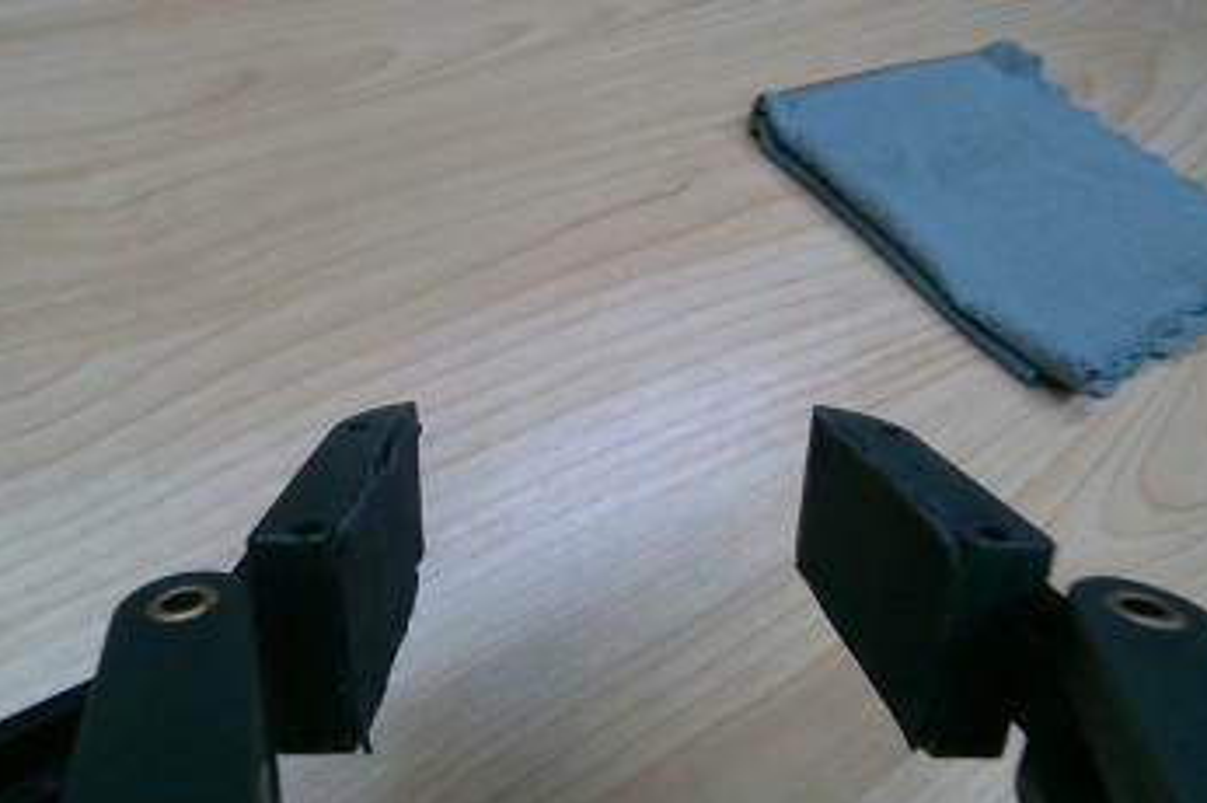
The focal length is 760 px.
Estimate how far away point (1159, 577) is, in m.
0.15
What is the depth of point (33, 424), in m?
0.14
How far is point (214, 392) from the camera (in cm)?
15.3
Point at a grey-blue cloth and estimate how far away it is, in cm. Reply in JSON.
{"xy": [1076, 253], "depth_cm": 20.8}
